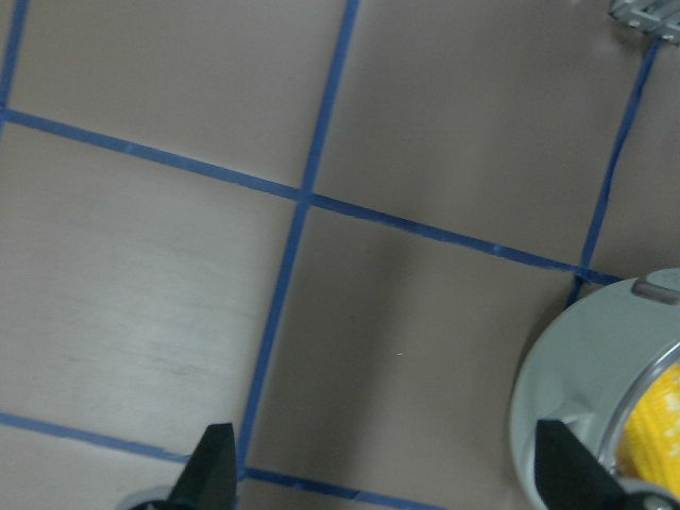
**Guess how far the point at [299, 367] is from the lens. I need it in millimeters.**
448 mm

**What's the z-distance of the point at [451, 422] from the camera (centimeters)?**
46.1 cm

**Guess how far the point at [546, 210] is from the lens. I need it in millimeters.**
443 mm

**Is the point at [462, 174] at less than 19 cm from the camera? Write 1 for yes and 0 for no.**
0

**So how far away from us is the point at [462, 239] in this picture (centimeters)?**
44.0 cm

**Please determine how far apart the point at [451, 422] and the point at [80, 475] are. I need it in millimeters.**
344 mm

